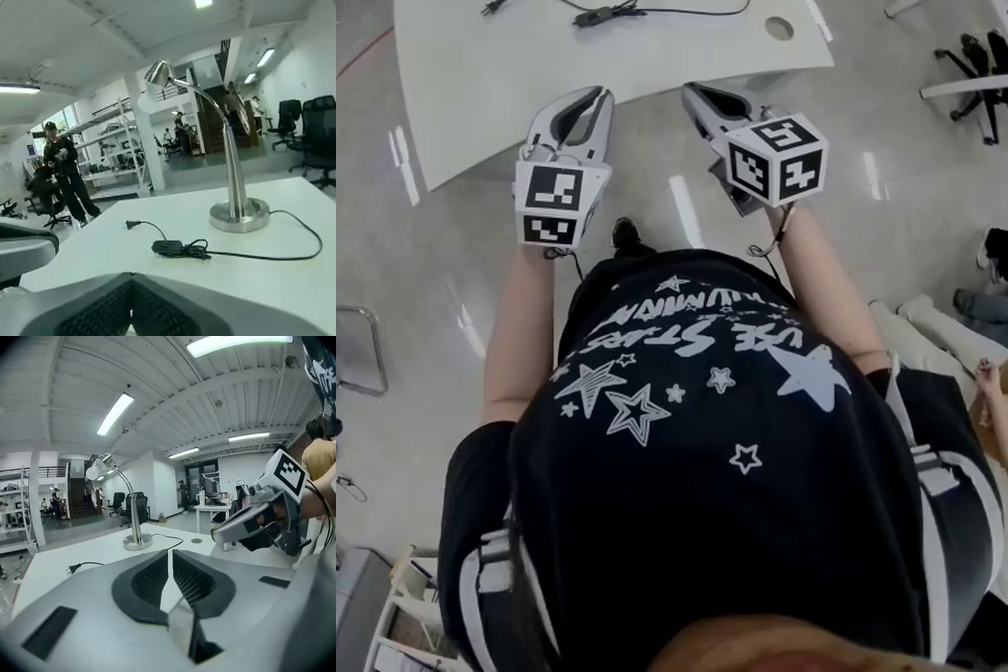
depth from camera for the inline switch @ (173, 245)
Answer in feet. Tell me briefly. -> Its depth is about 1.2 ft.
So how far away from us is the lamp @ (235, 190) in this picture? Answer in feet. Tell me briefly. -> It's roughly 1.4 ft from the lens.
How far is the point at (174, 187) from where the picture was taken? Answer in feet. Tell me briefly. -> Looks like 12.3 ft.
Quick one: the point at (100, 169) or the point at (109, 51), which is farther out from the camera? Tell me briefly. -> The point at (100, 169) is the more distant one.
